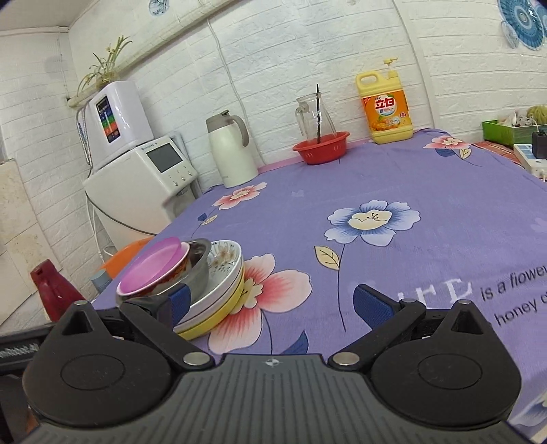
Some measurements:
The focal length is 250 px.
Where in the image do you see a purple tablecloth, and how far from the camera (in cm)? Not visible? Then just say 'not visible'. Answer: 393,191, 40.0 centimeters
